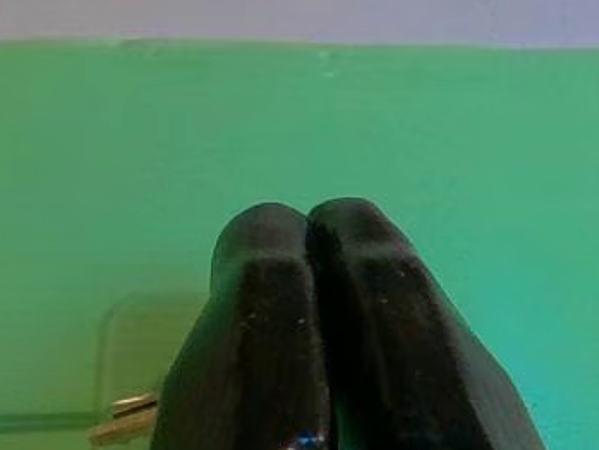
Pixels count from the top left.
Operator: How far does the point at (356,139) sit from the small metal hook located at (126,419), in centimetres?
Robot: Close to 7.9cm.
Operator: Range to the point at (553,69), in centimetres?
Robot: Looks like 17.5cm.
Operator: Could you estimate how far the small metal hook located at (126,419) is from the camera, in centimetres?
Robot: About 13.0cm.
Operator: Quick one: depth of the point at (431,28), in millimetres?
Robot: Roughly 182mm.
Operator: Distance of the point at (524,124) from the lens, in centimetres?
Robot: Somewhere near 16.5cm.
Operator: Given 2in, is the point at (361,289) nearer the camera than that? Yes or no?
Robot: no
